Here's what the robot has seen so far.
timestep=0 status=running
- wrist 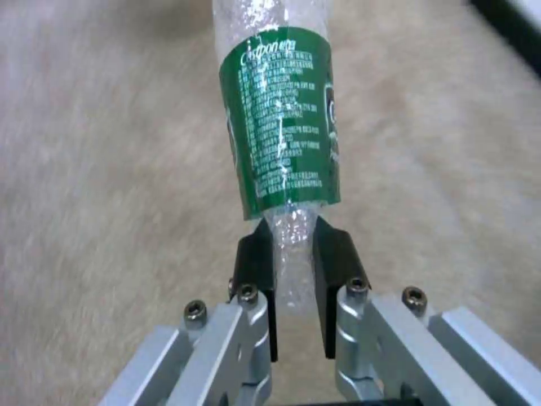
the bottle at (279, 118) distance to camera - 0.115 m
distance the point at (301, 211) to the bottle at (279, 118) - 0.031 m
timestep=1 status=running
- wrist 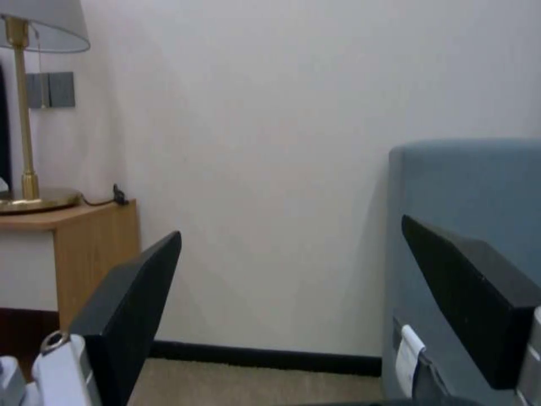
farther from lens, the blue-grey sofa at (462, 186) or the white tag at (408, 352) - The blue-grey sofa
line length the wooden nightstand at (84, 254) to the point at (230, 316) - 0.459 m
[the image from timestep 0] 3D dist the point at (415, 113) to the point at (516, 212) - 0.180 m
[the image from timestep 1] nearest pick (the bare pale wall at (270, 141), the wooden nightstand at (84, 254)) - The wooden nightstand
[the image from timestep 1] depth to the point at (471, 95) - 0.784 m
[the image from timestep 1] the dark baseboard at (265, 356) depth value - 0.941 m
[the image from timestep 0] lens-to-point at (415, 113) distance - 0.440 m
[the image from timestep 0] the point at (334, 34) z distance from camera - 0.472 m
